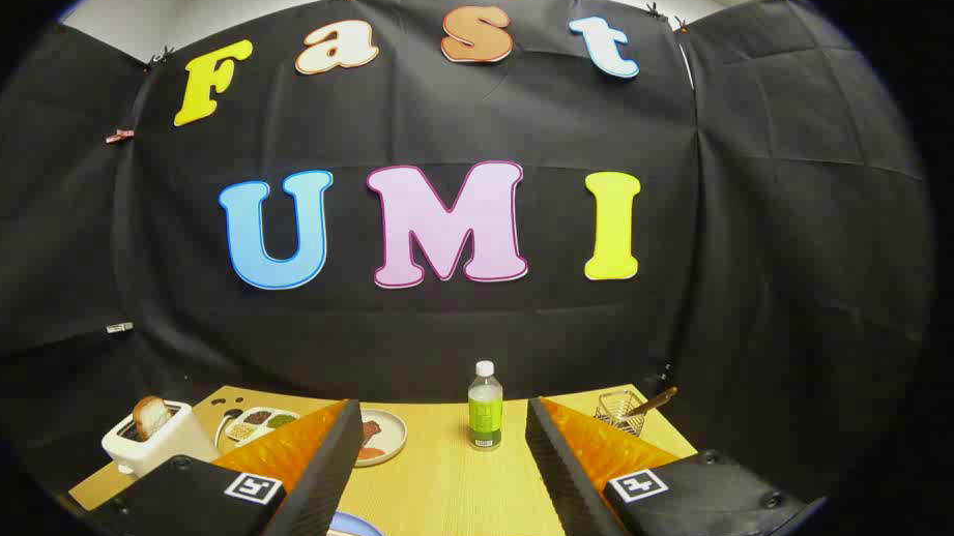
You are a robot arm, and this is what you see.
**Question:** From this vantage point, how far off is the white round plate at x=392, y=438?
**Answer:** roughly 61.5 cm

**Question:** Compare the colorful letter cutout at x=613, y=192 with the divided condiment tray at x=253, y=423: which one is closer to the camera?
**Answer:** the divided condiment tray

